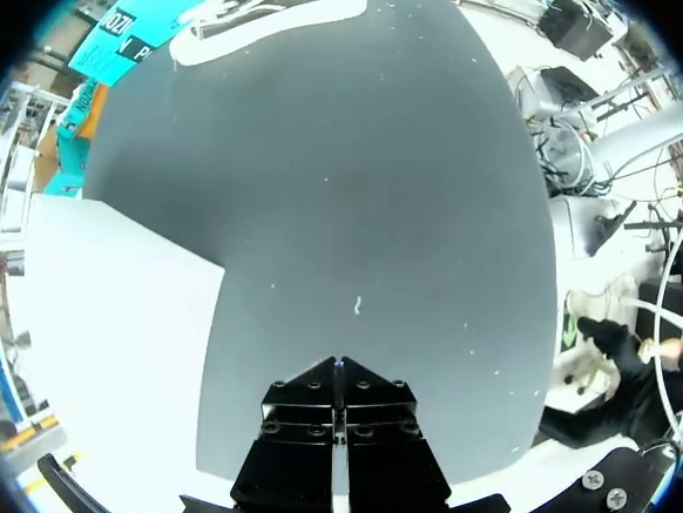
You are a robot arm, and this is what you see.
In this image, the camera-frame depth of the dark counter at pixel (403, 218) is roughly 20 centimetres.
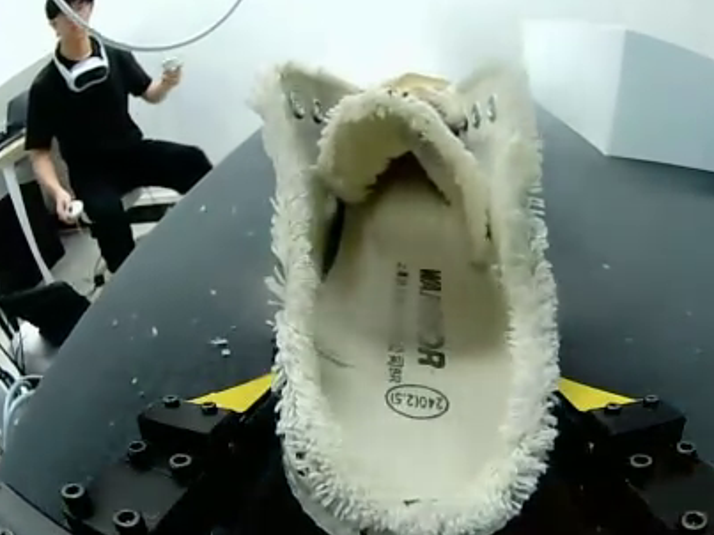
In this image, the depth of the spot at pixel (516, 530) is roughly 8 centimetres.
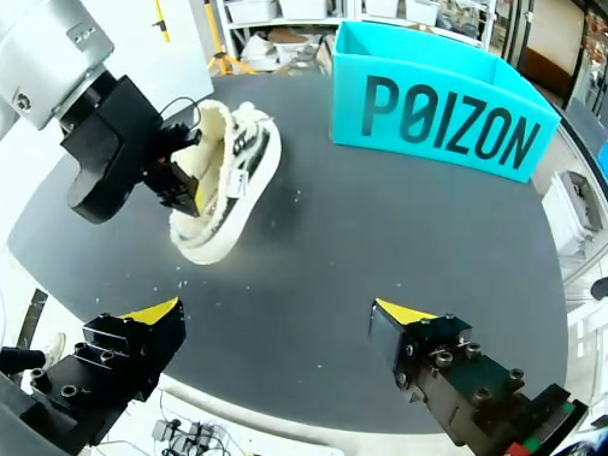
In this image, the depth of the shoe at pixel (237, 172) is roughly 27 centimetres.
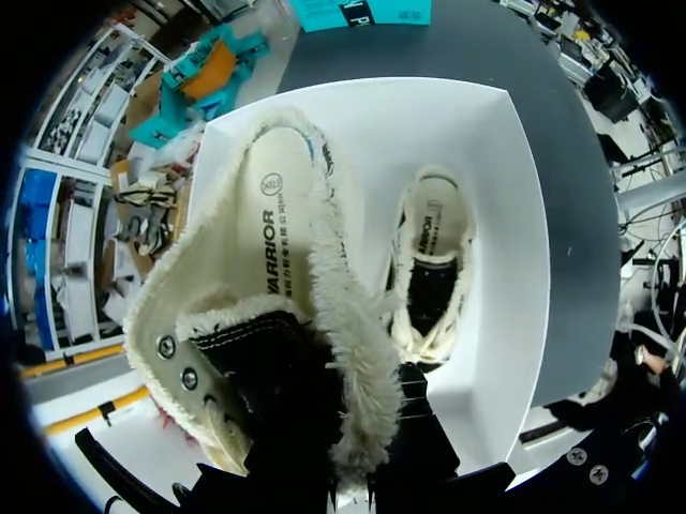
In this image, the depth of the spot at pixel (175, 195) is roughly 108 centimetres.
